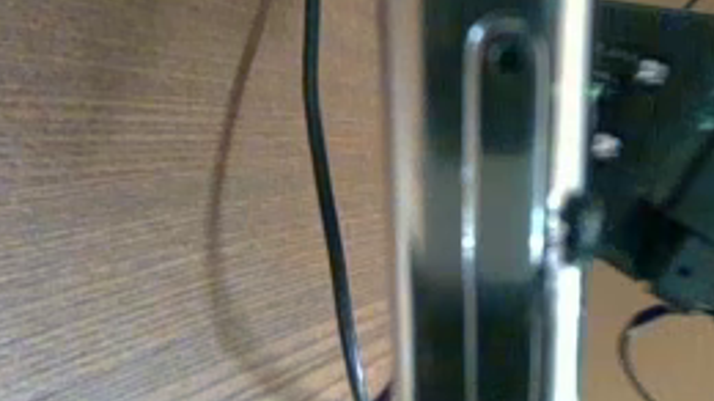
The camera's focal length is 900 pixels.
- Find the distance between the point at <347, 94> and the camera.
- approx. 33.5 cm
- Compare the depth of the point at <319, 199> and the point at <28, 130>; which is closer to the camera?
- the point at <28, 130>
- Range to the point at <39, 144>?
- approx. 19.4 cm
- How far apart are the point at <97, 204> and the point at <319, 199> in real space, point to point?
- approx. 10.5 cm
- How far is the point at <86, 399> located from the point at <347, 94>?
- approx. 15.8 cm
- Less than 50 cm between the lens and the point at <100, 9>? (yes/no)
- yes
- If I'm looking through this camera, how far away is the point at <86, 399>?
- approx. 21.5 cm
- For this image, determine the depth of the point at <97, 204>.
- approx. 21.1 cm
